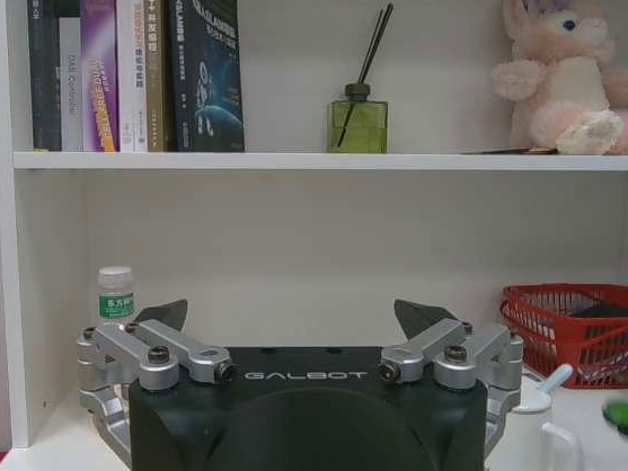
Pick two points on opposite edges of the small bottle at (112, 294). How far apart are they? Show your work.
Actual size: about 3.8 cm
Edge pixels: (100, 295), (132, 294)
Size in the image = sqrt((132 - 100)^2 + (295 - 294)^2) = 32 px
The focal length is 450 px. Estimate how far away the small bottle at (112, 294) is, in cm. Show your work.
Distance from the camera = focal length * actual size / size in the image = 450 * 3.8 / 32 = 53.4 cm
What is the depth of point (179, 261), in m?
0.75
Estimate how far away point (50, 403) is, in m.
0.58
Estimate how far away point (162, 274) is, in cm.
75.3
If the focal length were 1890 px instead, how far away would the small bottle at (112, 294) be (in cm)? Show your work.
Distance from the camera = focal length * actual size / size in the image = 1890 * 3.8 / 32 = 224.4 cm
